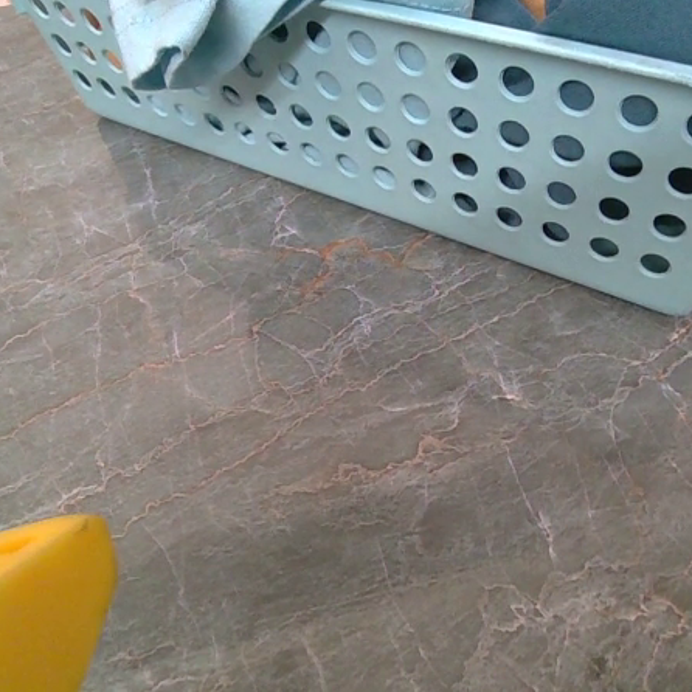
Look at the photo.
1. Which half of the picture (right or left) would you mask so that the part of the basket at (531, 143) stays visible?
Left.
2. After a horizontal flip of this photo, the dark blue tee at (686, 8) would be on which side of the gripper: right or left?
Left.
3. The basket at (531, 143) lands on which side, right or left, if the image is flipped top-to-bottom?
Right.
